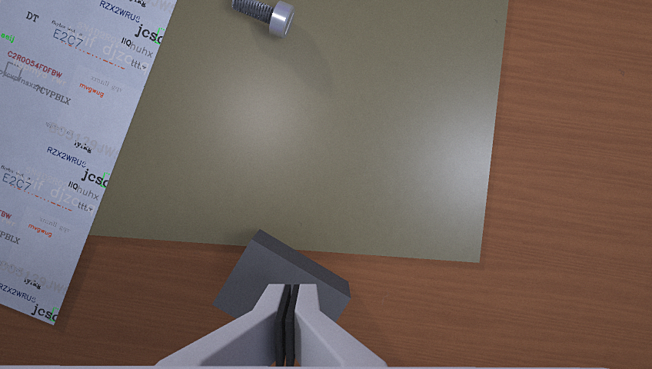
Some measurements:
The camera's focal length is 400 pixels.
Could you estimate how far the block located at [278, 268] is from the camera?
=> 17.8 cm
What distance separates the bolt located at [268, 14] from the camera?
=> 17.9 cm
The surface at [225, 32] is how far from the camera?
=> 19.0 cm
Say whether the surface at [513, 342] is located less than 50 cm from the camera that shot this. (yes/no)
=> yes
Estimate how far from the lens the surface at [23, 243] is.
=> 20.0 cm
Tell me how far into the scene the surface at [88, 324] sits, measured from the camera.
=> 20.7 cm
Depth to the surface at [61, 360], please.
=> 20.9 cm
